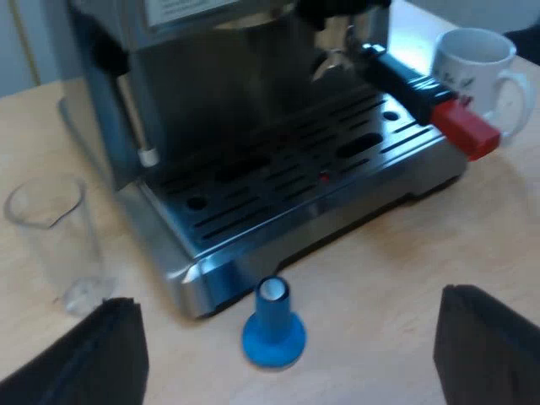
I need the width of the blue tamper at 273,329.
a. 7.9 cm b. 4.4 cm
b
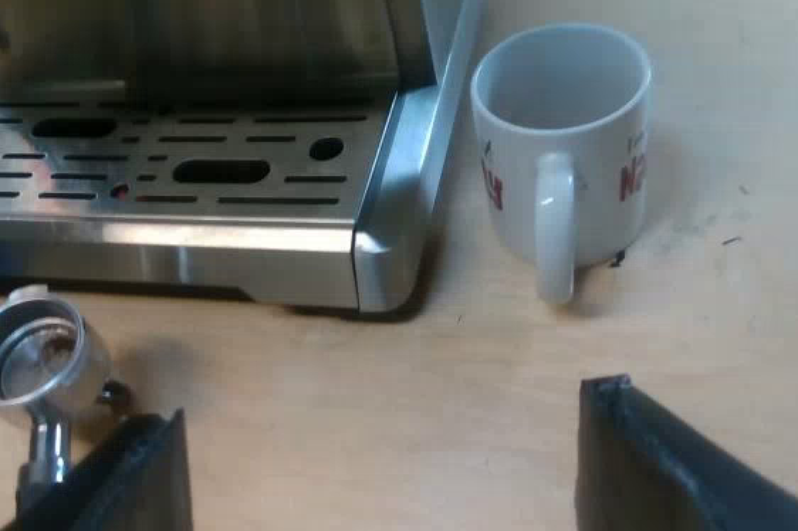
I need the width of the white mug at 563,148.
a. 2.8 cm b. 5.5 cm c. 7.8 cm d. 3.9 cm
c
